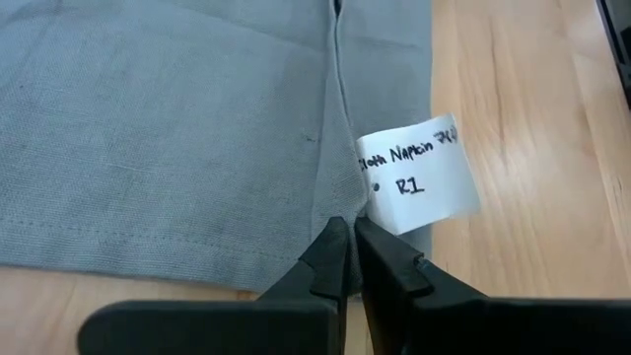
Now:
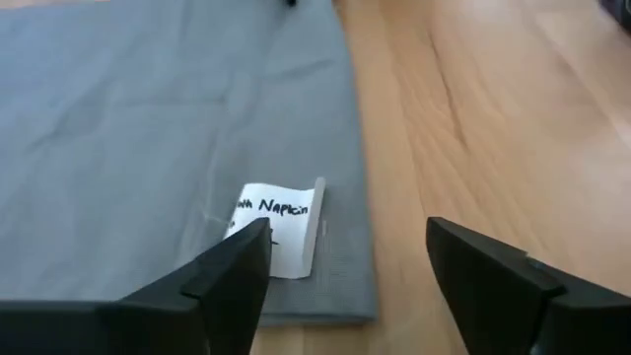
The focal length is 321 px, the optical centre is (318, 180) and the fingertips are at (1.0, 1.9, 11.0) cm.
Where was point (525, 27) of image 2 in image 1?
[565, 63]
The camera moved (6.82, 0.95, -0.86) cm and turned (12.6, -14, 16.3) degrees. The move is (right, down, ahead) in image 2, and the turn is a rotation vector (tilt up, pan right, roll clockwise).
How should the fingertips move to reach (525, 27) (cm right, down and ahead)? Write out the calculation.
Match in image 1: (565, 63)
Lens distortion: small
With the camera's turn undone = (565, 63) rotated by (-12.6, 14, -16.3) degrees = (644, 36)
Shift in x = 644 - 525 = 119 px
Pixels from centre = 644 - 318 = 326 px
Depth = (focal length * move right - pixels from centre * move ahead) / shift = (321 * 6.82 - 326 * (-0.86)) / 119 = (2189.22 - (-280.36)) / 119 = 2469.58 / 119 = 20.8 cm
Right of the camera ≈ 13.7 cm
Down from the camera ≈ -10.1 cm
Offset = (right, down, depth) - fingertips = (13.7, -10.1, 20.8) - (1.0, 1.9, 11.0) = (12.7, -12.0, 9.8) cm
Between the fingers? no
